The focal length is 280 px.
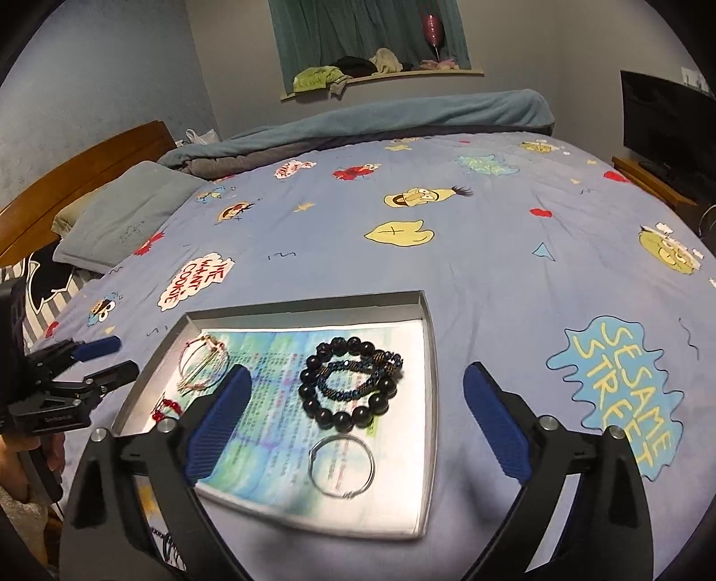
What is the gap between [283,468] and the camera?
0.553 ft

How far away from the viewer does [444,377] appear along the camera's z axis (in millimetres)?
198

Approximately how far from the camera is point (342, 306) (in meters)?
0.260

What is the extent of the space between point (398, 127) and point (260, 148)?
0.582 metres

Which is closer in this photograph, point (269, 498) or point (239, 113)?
point (269, 498)

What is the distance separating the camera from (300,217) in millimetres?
525

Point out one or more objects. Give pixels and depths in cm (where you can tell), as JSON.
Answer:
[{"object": "shallow grey tray", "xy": [304, 315], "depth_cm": 27.4}, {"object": "silver bangle", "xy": [312, 465]}, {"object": "pillow", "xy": [121, 215]}, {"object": "black bead bracelet", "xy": [343, 418]}, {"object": "blue cartoon quilt", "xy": [492, 250], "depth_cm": 30.2}]

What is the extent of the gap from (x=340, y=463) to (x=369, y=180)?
584 millimetres

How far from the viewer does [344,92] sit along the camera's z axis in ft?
5.728

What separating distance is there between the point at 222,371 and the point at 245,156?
108.8cm

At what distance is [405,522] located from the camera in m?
0.121

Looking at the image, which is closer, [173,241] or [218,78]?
[173,241]

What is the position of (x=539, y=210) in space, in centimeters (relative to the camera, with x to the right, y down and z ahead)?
(29.4, -13.0, 34.9)

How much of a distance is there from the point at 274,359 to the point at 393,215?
0.971 feet

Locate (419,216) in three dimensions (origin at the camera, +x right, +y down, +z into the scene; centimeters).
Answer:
(10.2, -11.8, 40.8)

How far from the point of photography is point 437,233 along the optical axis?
0.361m

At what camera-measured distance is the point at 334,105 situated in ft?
5.984

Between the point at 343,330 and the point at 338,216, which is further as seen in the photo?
the point at 338,216
